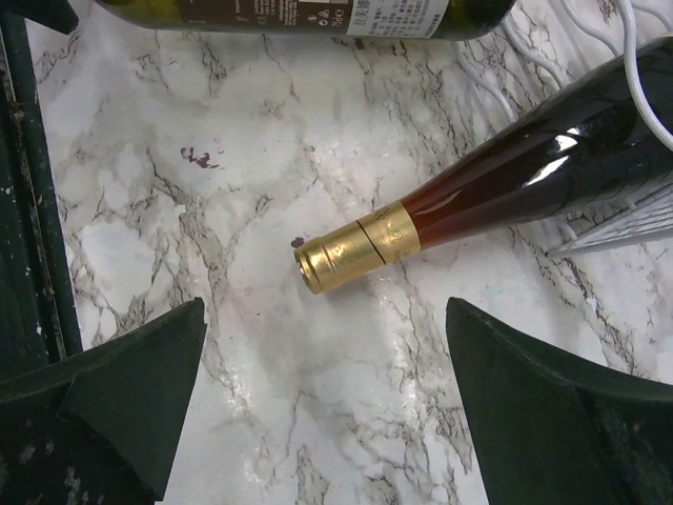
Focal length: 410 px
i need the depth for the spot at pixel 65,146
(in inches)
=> Looks like 10.0 in.
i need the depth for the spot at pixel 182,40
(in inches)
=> Looks like 10.4 in.
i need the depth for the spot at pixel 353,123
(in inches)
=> Looks like 10.3 in.
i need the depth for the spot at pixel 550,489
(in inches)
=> Looks like 3.0 in.
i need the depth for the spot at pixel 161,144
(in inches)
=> Looks like 10.1 in.
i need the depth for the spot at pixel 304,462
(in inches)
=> Looks like 9.5 in.
